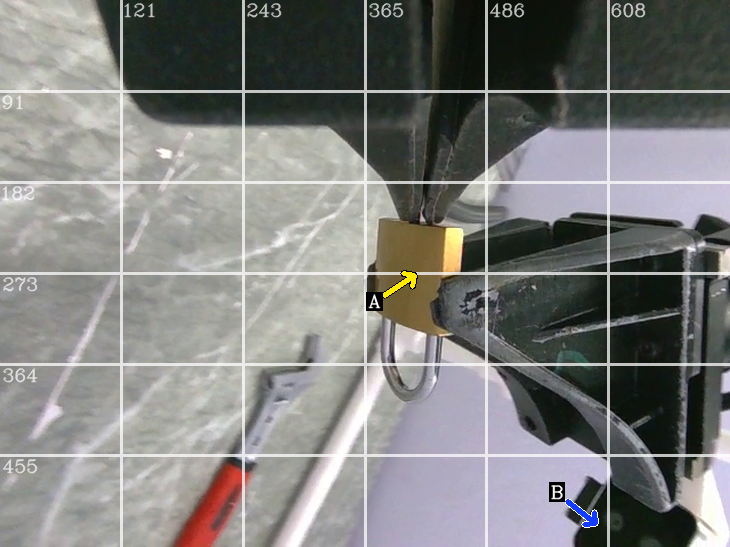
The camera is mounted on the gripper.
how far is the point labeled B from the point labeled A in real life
Around 15.7 centimetres, point to point.
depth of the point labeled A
Somewhere near 14.0 centimetres.
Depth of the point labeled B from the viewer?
Estimated at 20.9 centimetres.
